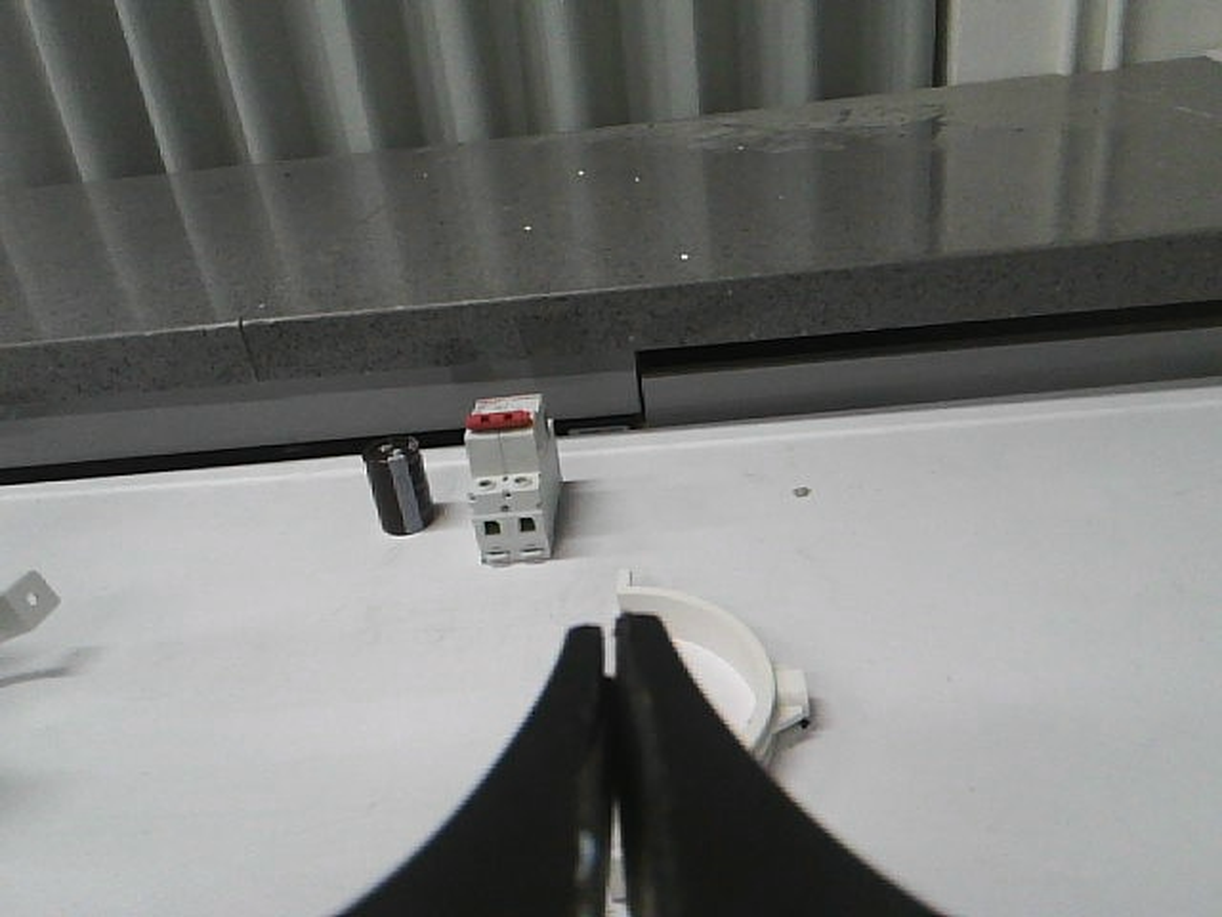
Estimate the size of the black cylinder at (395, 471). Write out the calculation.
Physical size ≈ 5.1 cm
Opposite edges: (387, 438), (411, 531)
Apparent size = √((411 - 387)² + (531 - 438)²) = 96 px
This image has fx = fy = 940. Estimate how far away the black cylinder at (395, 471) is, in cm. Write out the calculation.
Distance = focal length × physical size / apparent size = 940 × 5.1 / 96 = 49.9 cm
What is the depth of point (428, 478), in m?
0.563
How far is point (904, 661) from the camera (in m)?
0.378
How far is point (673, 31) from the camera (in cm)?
101.1
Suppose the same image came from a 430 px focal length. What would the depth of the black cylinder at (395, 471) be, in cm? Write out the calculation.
Distance = focal length × physical size / apparent size = 430 × 5.1 / 96 = 22.8 cm
